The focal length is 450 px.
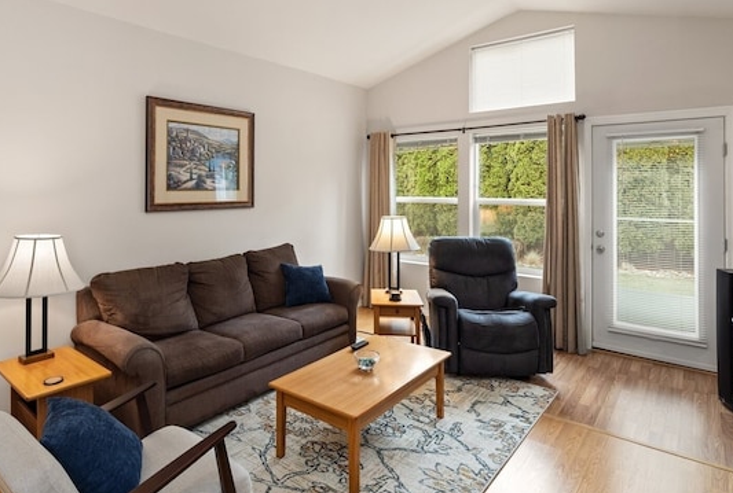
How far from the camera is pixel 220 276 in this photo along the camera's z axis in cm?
346

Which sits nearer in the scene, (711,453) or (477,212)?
(711,453)

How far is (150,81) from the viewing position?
3379 mm

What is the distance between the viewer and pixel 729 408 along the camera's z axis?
287 cm

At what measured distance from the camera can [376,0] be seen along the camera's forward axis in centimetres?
365

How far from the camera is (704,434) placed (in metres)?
2.59

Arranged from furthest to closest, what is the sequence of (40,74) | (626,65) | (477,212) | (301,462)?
(477,212) → (626,65) → (40,74) → (301,462)

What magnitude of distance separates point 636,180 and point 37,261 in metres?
4.37

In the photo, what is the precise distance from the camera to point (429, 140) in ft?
16.5

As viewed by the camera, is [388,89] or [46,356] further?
[388,89]

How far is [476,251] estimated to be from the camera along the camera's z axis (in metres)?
3.96

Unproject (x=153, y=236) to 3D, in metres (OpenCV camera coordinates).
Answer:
(-1.65, -0.08, 3.50)

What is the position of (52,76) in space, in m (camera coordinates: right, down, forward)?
(-2.00, -1.09, 2.89)

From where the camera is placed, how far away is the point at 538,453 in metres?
2.46

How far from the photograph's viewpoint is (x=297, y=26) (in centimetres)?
378

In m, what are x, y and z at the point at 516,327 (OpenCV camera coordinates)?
(1.12, 0.60, 3.29)

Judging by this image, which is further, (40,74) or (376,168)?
(376,168)

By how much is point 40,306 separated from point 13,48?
62.5 inches

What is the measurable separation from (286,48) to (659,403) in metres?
4.13

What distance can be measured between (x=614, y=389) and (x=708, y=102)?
236 centimetres

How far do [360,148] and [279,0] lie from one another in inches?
88.5

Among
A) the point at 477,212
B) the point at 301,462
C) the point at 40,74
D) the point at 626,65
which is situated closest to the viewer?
the point at 301,462

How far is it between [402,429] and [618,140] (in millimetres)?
3067
